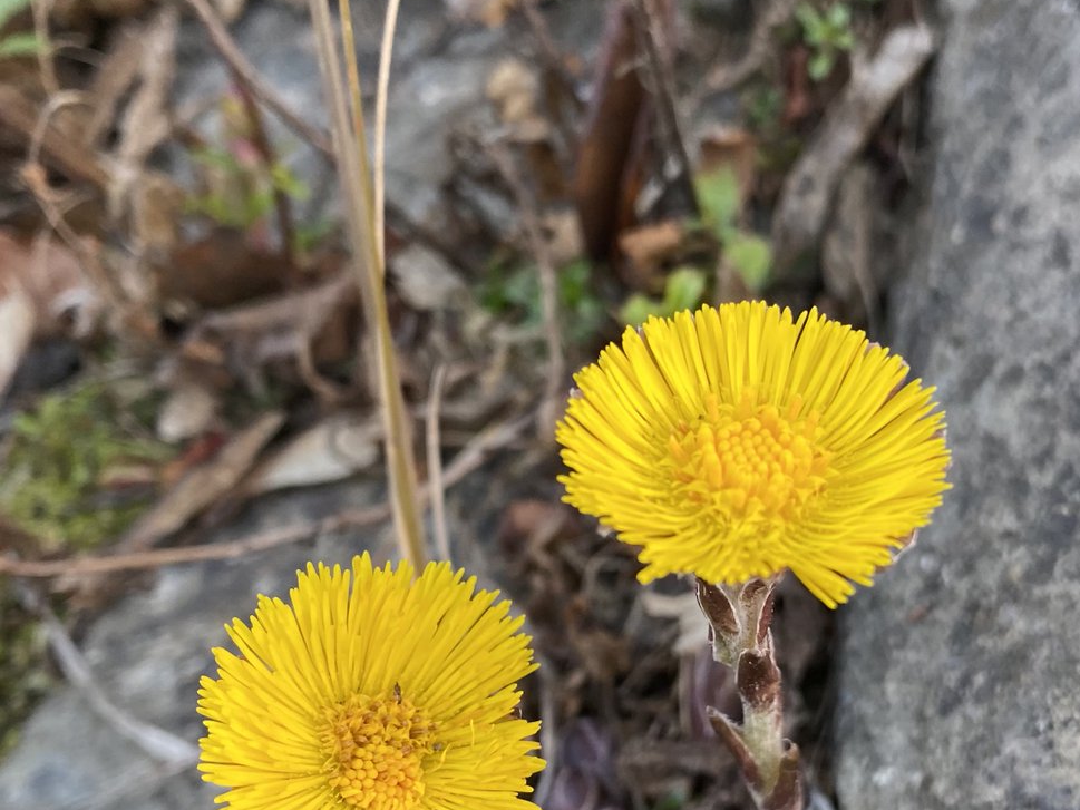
**More than 1.7 cm wide: is that true of the flower head located at (756, 448)?**
Yep

**distance camera the yellow disc floret center located at (750, 456)
Round it.**
Around 13 cm

**depth check: the dry twig located at (843, 140) vs the scaly flower stem located at (762, 749), which is farther**
The dry twig

**How far is the yellow disc floret center located at (750, 456) to the scaly flower stem located at (762, 749)? Round it.**
Around 3 cm

**The flower head located at (756, 448) or the small green plant located at (728, 243): which one is nearer the camera?**
The flower head

